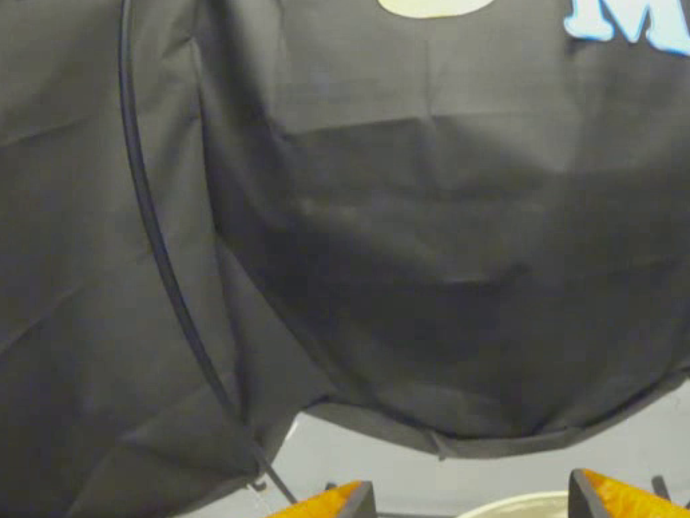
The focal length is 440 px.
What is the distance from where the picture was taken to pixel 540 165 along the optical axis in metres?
0.69

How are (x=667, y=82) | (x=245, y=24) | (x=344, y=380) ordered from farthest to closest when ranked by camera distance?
(x=344, y=380), (x=245, y=24), (x=667, y=82)

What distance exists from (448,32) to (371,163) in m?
0.34

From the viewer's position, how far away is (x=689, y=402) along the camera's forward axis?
901 mm

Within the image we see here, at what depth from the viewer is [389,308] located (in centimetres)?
90.4

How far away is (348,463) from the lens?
1058mm

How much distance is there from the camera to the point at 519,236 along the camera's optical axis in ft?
2.43

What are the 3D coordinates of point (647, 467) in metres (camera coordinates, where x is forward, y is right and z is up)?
(0.859, 0.824, -0.699)

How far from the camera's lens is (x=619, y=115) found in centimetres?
63.2

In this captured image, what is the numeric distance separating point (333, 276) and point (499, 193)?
0.39 meters

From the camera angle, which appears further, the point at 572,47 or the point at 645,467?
the point at 645,467

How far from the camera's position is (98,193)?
83.2cm

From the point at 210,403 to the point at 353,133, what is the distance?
777 mm

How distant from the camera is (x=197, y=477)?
0.99 meters

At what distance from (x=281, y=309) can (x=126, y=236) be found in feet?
1.42

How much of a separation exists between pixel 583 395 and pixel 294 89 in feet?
3.39

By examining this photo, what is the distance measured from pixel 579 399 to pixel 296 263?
0.76 m

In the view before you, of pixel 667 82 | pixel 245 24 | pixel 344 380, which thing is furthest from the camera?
pixel 344 380

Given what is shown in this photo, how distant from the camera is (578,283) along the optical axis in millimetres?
739

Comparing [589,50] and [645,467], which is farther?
[645,467]

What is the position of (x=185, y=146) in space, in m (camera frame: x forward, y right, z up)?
(0.977, -0.408, 0.306)

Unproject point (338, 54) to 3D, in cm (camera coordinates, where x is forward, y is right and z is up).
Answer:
(80.2, -3.8, 47.9)
